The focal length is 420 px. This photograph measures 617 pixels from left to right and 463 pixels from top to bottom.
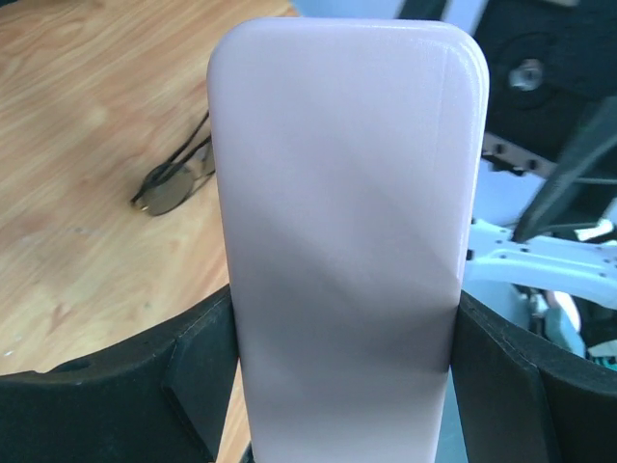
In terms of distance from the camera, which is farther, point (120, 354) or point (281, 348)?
point (281, 348)

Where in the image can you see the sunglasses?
[169, 183]

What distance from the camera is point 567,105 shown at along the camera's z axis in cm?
19.0

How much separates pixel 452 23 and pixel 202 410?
0.699ft

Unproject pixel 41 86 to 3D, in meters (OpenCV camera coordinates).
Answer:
(-0.220, -0.121, 0.367)

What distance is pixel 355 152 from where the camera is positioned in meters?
0.103

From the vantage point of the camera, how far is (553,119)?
7.67 inches

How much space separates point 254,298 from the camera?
0.395 feet

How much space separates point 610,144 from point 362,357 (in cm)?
12.7

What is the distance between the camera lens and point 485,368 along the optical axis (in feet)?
0.315

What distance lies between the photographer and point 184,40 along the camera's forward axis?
1.545 feet

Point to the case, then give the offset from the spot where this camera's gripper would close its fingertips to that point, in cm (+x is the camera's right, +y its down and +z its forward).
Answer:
(346, 193), offset (-0.4, -3.0, -4.1)

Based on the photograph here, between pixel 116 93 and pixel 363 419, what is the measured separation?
1.269 ft

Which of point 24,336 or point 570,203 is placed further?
point 24,336

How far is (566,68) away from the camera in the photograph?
0.185 metres

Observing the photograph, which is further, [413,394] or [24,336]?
[24,336]

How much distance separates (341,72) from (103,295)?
0.325 meters

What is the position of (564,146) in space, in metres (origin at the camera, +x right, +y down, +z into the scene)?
(0.128, -0.043, 0.196)

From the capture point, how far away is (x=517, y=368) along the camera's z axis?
0.253 feet
